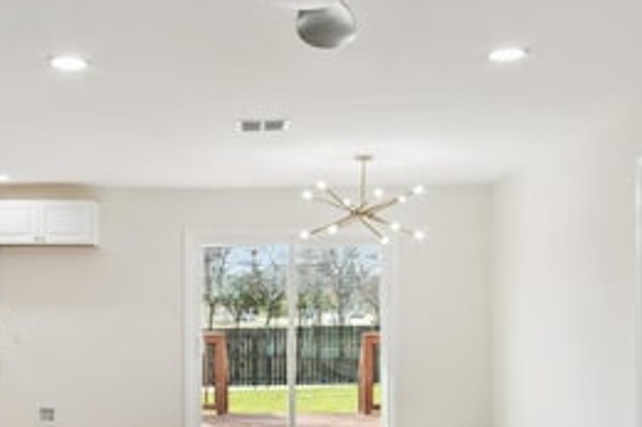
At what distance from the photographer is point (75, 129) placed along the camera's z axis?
18.1 ft

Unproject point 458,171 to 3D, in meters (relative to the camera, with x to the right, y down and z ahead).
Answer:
(1.06, -0.31, 7.28)

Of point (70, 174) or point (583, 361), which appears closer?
point (583, 361)

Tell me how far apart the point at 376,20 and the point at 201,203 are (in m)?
4.87

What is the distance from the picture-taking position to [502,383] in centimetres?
776

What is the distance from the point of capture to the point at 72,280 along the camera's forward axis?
809cm

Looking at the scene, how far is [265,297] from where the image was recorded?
323 inches

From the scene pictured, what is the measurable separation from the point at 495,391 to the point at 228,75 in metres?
4.75

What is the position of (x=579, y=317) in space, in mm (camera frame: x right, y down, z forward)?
(1615, 660, 5762)

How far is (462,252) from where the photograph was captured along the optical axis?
8.16 meters

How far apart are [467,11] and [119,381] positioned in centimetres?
556

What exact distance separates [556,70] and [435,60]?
592mm

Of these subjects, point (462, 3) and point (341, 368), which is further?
point (341, 368)

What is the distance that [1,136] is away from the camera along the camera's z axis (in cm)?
573

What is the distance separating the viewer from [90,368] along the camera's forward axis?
7979mm

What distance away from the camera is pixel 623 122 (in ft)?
16.7

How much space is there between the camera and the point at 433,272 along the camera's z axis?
26.7 ft

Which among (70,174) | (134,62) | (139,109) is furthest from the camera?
(70,174)

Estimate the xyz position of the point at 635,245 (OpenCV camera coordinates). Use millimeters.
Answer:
(1636, 179, 4846)

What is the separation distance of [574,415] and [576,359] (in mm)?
382

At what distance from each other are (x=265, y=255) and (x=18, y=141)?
9.39ft

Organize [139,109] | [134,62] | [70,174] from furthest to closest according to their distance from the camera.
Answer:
[70,174], [139,109], [134,62]

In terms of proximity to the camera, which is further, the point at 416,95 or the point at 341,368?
the point at 341,368
